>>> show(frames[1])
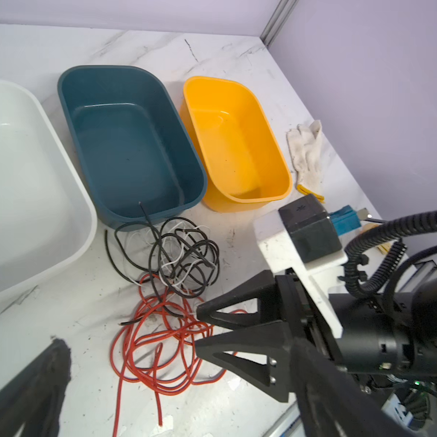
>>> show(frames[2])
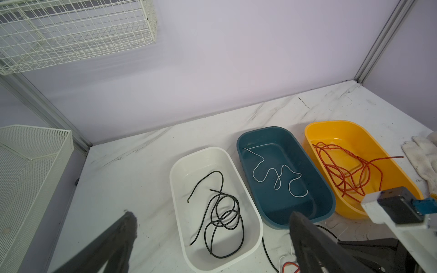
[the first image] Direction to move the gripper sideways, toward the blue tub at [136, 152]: left.
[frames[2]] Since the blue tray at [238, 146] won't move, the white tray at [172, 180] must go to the right in the image to meet it.
